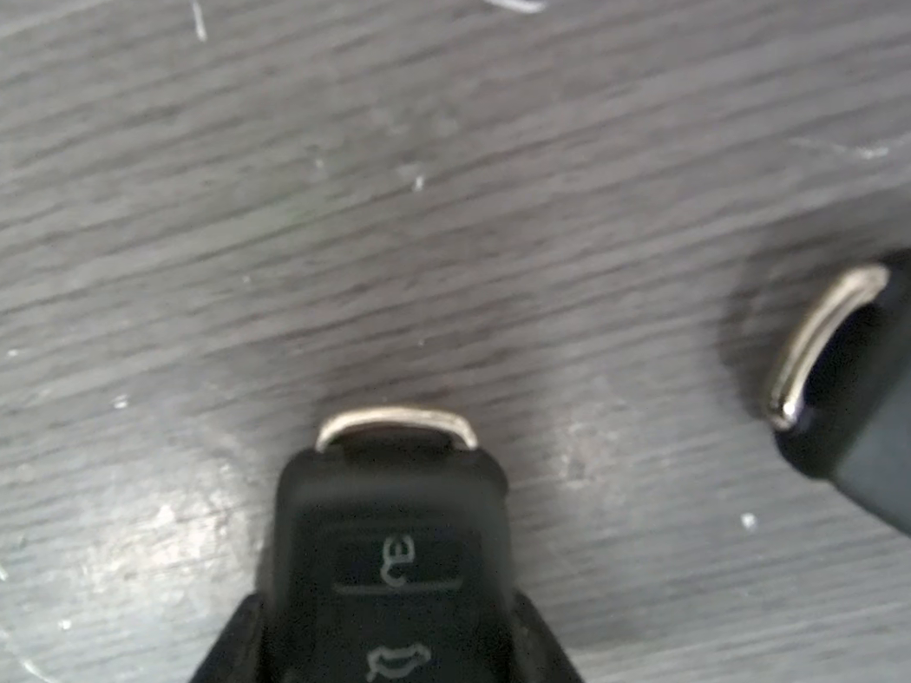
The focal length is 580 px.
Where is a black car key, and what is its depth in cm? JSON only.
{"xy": [389, 596], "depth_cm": 7.5}
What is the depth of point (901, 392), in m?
0.070
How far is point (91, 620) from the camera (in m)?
0.098
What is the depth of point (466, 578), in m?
0.076
